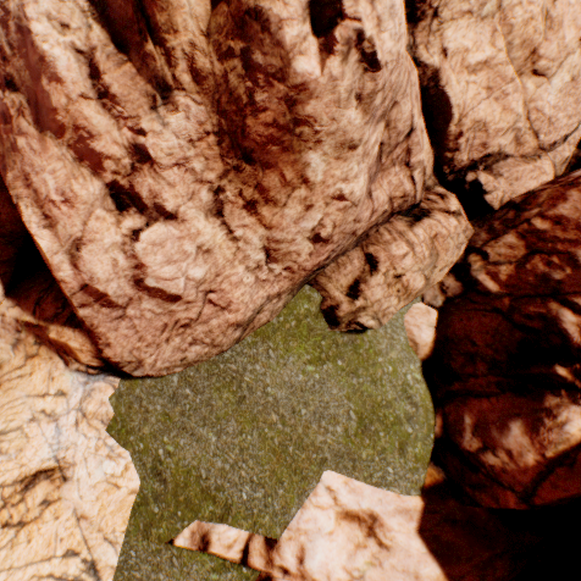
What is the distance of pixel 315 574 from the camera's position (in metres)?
6.34

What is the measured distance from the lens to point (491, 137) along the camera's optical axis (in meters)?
6.63

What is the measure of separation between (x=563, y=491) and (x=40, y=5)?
30.3 feet

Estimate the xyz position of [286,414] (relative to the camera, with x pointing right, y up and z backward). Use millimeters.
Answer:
(-99, -1949, -6467)

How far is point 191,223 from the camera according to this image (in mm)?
4945

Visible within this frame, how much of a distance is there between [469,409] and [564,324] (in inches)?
74.5

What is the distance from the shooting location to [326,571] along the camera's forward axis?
6.33 m

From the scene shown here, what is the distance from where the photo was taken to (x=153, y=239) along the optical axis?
16.0 feet

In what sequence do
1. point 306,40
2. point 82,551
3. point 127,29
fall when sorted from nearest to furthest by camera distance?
point 306,40, point 127,29, point 82,551

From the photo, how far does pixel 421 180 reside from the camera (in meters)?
6.48

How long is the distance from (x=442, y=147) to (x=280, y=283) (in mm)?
3570

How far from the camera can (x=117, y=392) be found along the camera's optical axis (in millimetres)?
6520

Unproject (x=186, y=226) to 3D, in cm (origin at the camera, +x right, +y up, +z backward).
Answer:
(-137, 85, -495)

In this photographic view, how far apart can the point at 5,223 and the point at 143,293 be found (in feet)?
9.16

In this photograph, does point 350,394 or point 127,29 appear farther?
point 350,394

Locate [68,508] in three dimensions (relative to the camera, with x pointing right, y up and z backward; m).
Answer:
(-3.40, -3.30, -6.00)

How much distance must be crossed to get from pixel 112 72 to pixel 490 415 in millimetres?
7130

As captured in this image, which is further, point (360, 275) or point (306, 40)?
point (360, 275)

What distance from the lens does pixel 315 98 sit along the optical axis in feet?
13.3

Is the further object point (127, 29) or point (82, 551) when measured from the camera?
point (82, 551)

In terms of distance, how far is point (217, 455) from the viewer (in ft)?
21.2

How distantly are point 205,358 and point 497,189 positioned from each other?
5888mm

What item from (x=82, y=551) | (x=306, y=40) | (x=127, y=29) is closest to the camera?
(x=306, y=40)
